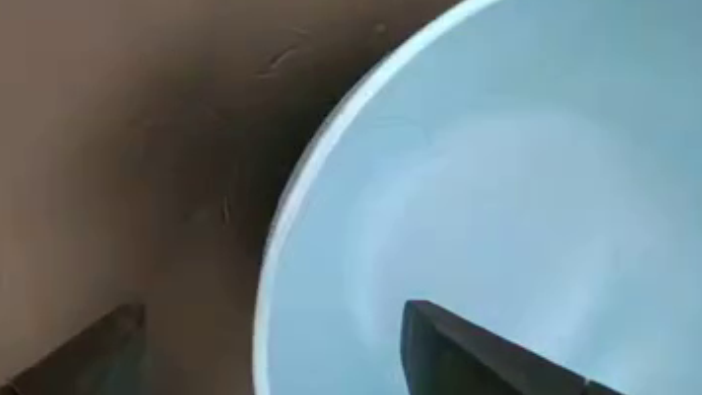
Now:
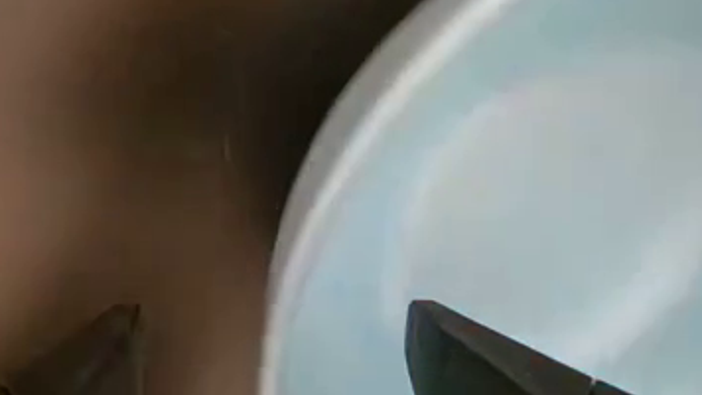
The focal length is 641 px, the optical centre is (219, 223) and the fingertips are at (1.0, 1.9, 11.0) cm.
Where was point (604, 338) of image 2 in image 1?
[550, 337]
